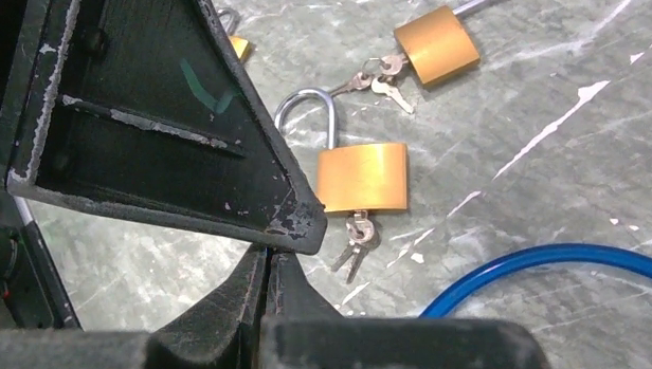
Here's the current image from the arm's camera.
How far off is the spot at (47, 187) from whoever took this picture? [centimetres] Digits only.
10.0
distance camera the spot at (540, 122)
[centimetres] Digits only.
33.1
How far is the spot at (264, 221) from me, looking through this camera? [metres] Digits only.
0.132
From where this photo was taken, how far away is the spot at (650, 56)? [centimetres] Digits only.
32.6
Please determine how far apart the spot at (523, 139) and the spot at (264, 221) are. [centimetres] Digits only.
25.5
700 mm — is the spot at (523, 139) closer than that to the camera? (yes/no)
Yes
